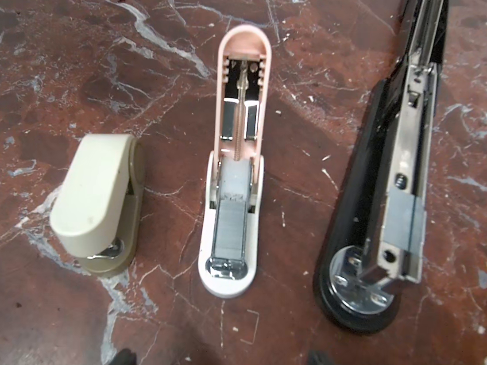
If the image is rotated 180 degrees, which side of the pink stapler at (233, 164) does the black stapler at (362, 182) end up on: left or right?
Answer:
left
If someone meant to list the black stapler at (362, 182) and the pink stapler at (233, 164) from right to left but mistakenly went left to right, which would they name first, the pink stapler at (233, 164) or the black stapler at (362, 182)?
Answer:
the pink stapler
